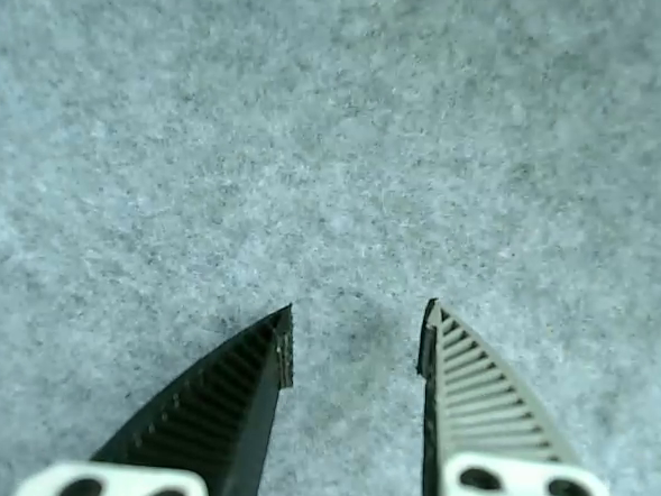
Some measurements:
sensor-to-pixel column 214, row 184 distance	12 cm
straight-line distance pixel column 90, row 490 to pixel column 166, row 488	1 cm
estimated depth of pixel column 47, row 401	12 cm
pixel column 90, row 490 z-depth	7 cm
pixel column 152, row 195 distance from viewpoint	12 cm
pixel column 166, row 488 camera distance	7 cm
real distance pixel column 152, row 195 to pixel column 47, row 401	6 cm
